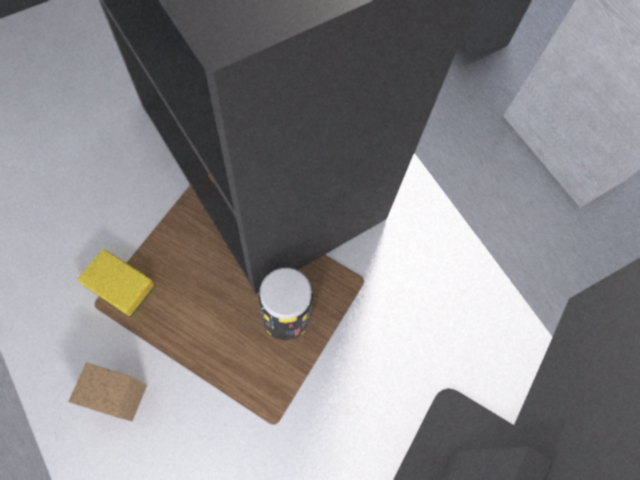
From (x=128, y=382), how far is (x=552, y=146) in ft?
5.719

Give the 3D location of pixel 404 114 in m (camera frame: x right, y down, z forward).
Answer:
(0.094, -0.140, 0.606)

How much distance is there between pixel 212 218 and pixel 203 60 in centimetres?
52.8

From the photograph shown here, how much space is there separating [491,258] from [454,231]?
7.6cm

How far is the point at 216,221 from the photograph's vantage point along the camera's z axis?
0.890 meters

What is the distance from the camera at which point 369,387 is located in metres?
0.821

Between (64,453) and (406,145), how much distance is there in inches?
25.00

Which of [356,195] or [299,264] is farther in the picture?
[299,264]

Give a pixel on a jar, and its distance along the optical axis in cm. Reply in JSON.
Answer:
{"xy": [285, 303], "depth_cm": 71.4}

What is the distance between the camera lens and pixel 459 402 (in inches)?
31.91

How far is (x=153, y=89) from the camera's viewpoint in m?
0.940

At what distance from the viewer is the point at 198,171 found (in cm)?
92.3

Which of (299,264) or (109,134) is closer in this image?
(299,264)

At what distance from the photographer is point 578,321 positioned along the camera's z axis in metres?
0.674

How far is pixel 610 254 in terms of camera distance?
6.340 feet

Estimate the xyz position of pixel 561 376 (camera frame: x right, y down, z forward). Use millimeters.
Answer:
(280, 158, 629)

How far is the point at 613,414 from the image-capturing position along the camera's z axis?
1.550ft

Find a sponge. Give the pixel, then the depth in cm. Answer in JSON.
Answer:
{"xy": [116, 282], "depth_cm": 82.6}

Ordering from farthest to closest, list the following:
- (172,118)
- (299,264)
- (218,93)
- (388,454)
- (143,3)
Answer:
1. (172,118)
2. (299,264)
3. (388,454)
4. (143,3)
5. (218,93)
